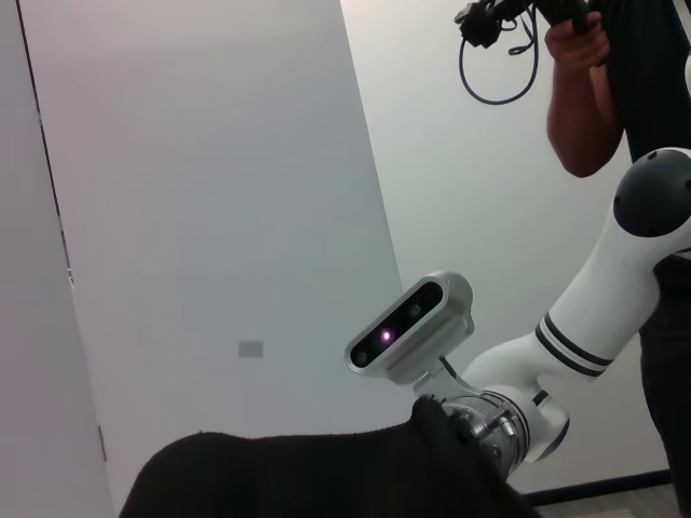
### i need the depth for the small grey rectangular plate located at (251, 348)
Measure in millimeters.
812 mm.

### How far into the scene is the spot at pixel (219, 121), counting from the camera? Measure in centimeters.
82.8 cm.

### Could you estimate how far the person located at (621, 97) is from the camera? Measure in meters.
0.865 m.

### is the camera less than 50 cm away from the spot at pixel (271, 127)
No.

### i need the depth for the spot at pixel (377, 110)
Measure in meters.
1.765 m.

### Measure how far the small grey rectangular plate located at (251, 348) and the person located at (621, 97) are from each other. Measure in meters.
0.577 m.

